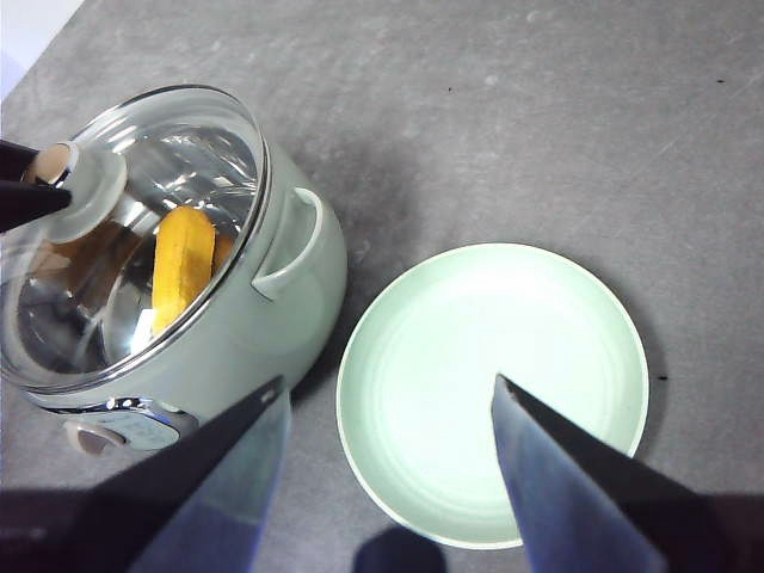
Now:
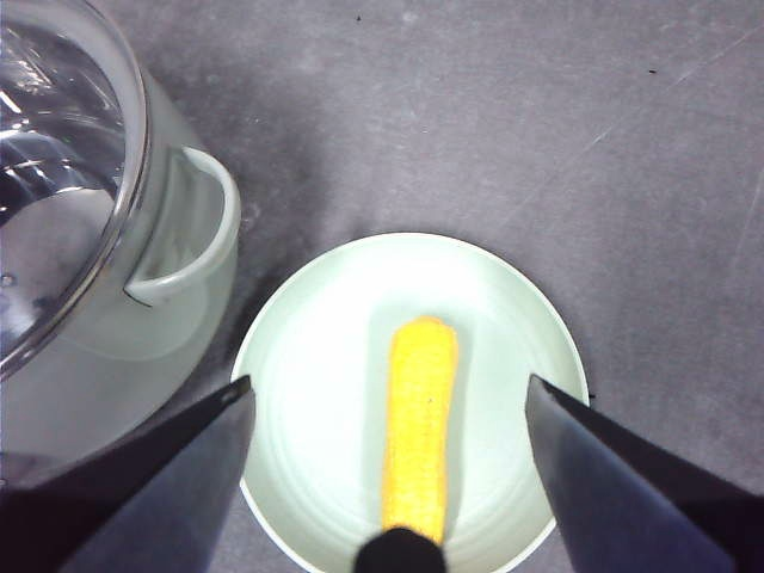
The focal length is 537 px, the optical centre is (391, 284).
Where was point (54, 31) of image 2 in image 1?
[221, 128]
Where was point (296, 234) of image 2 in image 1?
[397, 259]
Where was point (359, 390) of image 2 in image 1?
[444, 379]
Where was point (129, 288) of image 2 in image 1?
[253, 282]
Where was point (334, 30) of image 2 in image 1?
[430, 102]
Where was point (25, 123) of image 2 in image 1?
[205, 200]
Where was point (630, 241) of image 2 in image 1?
[701, 234]
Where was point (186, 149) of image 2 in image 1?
[296, 189]
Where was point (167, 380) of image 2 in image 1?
[292, 366]
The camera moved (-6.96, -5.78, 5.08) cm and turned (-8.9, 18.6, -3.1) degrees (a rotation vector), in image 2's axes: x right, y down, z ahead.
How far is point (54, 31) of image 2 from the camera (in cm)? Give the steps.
In image 1: (221, 128)
Lens distortion: small
With the camera's turn undone = (221, 128) rotated by (8.9, -18.6, 3.1) degrees = (-9, -25)
Shift in x = -9 − 54 = -63 px
Pixels from centre = -9 − 391 = -400 px
Depth = (focal length × move right − pixels from centre × move ahead) / shift = (537 × (-6.96) − (-400) × 5.08) / (-63) = (-3737.52 − (-2032)) / (-63) = -1705.52 / (-63) = 27.1 cm
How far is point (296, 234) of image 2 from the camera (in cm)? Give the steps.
In image 1: (397, 259)
Lens distortion: small
With the camera's turn undone = (397, 259) rotated by (8.9, -18.6, 3.1) degrees = (219, 165)
Shift in x = 219 − 296 = -77 px
Pixels from centre = 219 − 391 = -172 px
Depth = (focal length × move right − pixels from centre × move ahead) / shift = (537 × (-6.96) − (-172) × 5.08) / (-77) = (-3737.52 − (-873.76)) / (-77) = -2863.76 / (-77) = 37.2 cm
